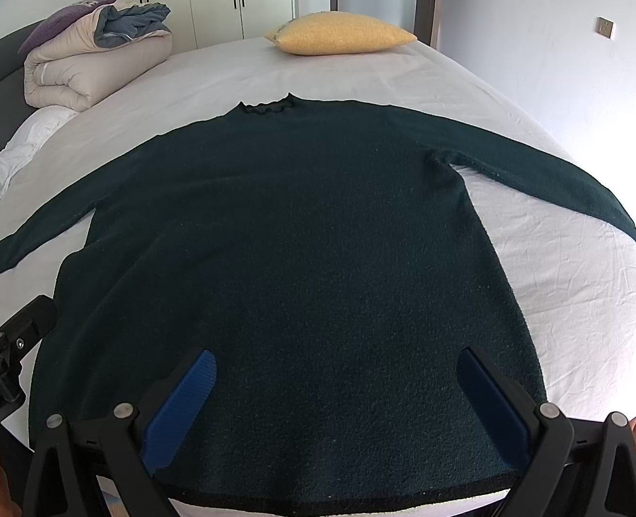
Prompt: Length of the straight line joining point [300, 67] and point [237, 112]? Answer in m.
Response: Approximately 0.350 meters.

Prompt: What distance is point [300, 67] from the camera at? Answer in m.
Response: Approximately 0.682 meters.

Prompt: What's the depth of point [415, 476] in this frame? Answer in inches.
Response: Approximately 5.4 inches.

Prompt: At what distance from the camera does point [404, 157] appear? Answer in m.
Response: Approximately 0.323 meters.

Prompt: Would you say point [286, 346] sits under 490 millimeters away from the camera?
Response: Yes.

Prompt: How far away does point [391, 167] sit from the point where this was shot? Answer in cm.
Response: Approximately 31.4 centimeters.

